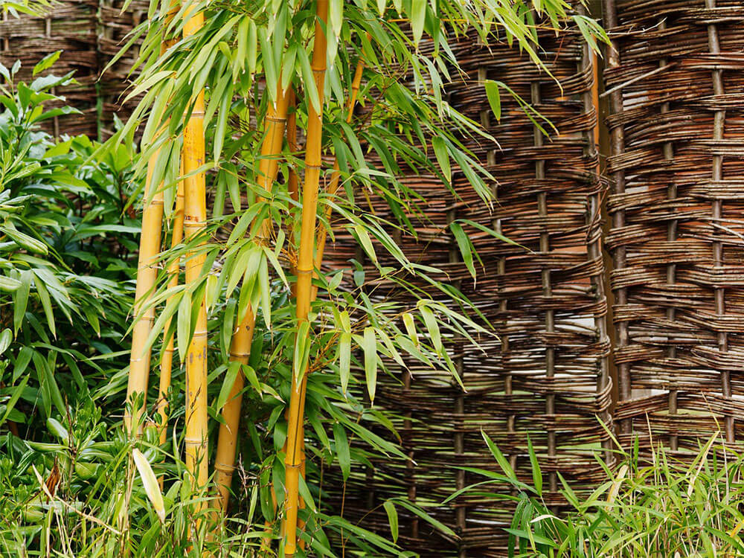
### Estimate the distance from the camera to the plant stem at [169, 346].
6.1 feet.

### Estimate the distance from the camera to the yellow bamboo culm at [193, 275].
5.8 feet.

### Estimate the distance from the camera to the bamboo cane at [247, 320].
5.9 feet.

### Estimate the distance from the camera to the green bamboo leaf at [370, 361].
5.2 feet.

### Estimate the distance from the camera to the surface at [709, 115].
7.1 feet.

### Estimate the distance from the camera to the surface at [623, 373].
7.3 feet.

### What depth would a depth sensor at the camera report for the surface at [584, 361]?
7.1 feet.

